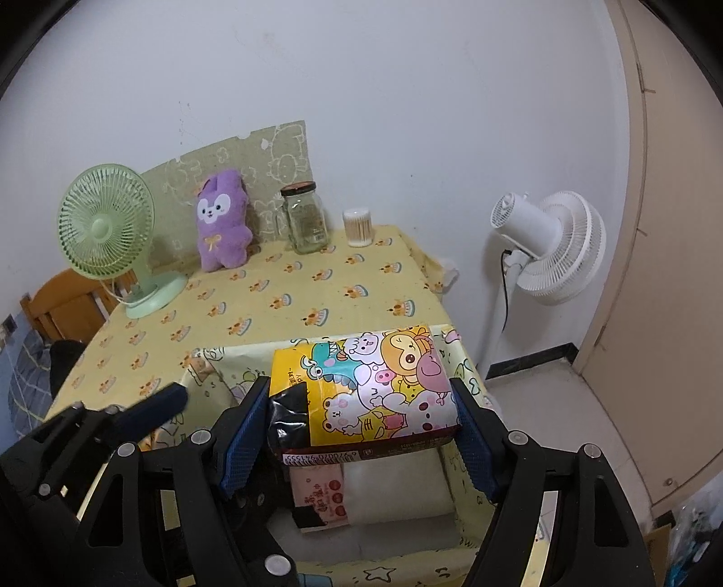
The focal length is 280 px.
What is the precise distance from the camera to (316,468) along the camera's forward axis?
0.610 ft

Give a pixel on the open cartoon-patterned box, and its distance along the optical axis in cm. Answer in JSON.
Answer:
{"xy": [208, 361], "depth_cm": 18.8}

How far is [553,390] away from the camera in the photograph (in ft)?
3.186

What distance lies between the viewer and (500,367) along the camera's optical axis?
41.35 inches

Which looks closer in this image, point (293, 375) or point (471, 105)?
point (293, 375)

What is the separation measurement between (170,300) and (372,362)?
548 millimetres

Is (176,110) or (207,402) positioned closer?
(207,402)

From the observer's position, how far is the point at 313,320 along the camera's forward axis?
14.61 inches

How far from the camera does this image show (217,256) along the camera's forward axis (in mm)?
537

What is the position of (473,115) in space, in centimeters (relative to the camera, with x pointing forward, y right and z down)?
(50.1, 27.1, -46.2)

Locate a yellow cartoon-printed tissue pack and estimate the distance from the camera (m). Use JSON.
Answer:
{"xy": [366, 393], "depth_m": 0.101}

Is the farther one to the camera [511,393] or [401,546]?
[511,393]

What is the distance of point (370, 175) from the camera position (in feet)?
1.917

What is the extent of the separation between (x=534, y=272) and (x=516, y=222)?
135mm

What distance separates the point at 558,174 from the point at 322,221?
2.246 ft

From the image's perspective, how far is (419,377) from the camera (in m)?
0.102

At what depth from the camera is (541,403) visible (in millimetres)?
941

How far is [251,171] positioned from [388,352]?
60.9 cm

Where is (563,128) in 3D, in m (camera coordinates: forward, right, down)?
(0.496, 0.574, -0.509)
